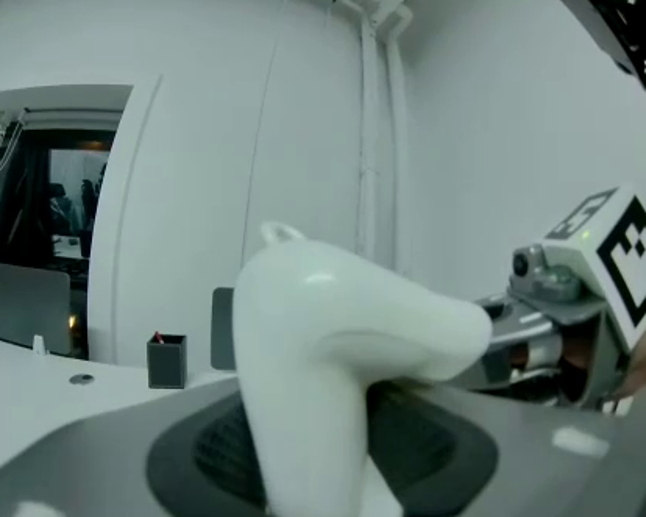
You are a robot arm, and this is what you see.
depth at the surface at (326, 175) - 100.5 cm
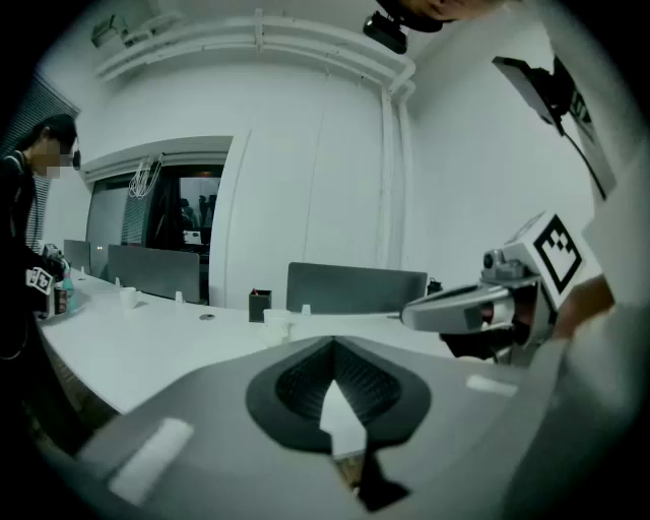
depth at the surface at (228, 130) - 69.4 cm
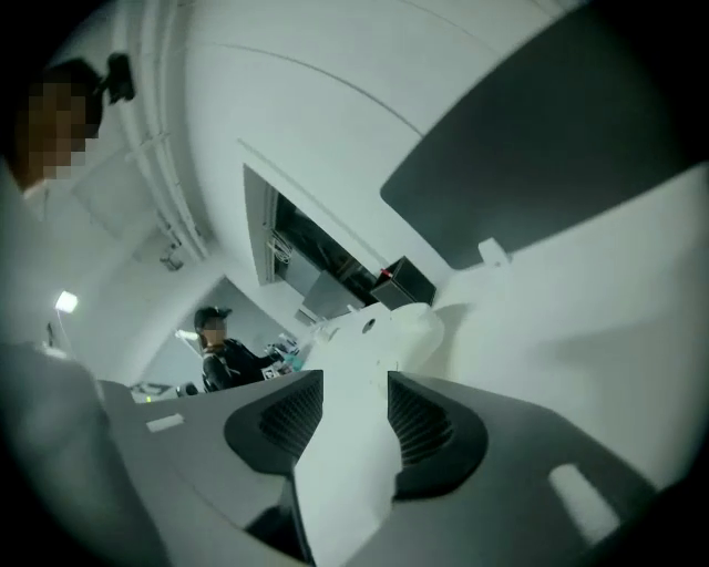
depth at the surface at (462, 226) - 24.2 cm
